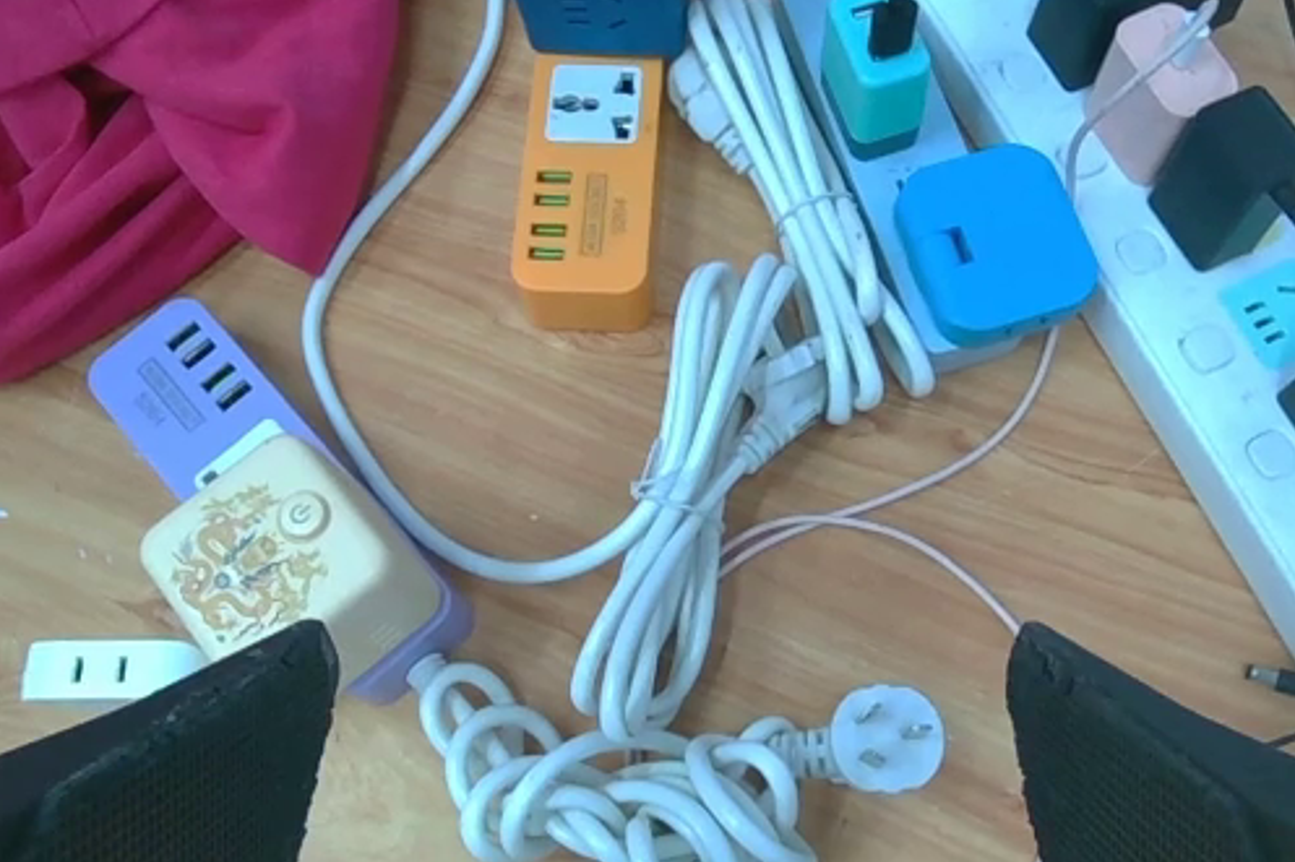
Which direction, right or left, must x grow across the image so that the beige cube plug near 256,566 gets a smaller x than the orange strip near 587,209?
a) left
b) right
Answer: b) right
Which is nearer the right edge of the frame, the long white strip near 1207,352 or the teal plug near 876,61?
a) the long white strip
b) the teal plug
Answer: a) the long white strip
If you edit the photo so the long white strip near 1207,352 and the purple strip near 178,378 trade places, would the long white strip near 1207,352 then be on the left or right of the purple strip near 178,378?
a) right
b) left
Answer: b) left
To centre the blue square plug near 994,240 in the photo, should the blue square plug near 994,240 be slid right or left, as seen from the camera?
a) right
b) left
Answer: b) left
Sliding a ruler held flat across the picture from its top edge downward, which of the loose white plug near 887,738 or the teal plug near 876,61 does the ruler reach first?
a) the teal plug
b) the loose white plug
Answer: a) the teal plug
